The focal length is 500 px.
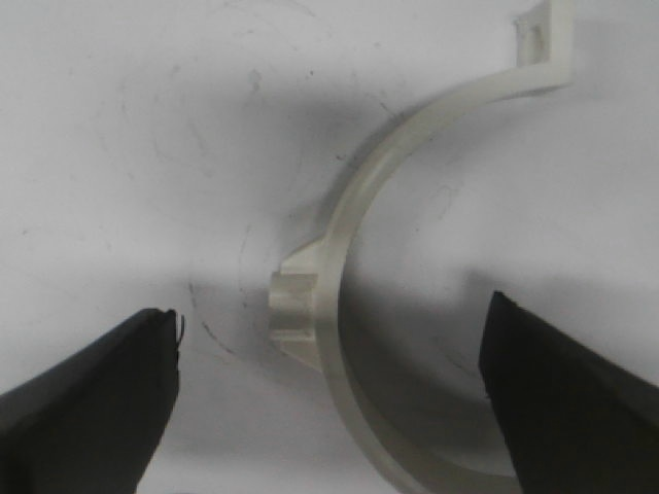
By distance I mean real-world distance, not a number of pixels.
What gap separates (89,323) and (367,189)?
87 mm

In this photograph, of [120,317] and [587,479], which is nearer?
[587,479]

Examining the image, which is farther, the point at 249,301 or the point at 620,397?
the point at 249,301

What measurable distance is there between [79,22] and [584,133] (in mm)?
139

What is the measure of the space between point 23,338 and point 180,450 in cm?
5.4

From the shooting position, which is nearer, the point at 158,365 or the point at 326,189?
the point at 158,365

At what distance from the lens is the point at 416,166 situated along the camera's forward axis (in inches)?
5.51

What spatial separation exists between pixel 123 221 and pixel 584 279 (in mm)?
130

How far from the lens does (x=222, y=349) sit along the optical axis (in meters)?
0.14

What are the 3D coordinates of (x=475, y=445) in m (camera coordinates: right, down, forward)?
(0.042, 0.064, 0.148)

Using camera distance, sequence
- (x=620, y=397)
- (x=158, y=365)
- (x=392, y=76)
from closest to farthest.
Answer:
1. (x=620, y=397)
2. (x=158, y=365)
3. (x=392, y=76)

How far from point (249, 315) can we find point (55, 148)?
0.07 m

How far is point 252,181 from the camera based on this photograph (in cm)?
14.0

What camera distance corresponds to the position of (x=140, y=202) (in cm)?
14.0

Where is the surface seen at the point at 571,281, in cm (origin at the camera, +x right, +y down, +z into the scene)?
(6.8, 1.6, 14.4)

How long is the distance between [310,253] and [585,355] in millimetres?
74

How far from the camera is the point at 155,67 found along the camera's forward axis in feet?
0.45

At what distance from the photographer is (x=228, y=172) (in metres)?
0.14

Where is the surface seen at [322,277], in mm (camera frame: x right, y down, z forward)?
(-2, 14, 128)

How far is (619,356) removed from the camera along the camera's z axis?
5.74 inches

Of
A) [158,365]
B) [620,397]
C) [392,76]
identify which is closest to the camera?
[620,397]

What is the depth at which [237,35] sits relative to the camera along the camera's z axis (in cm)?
13.6

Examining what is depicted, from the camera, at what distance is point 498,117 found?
0.457ft
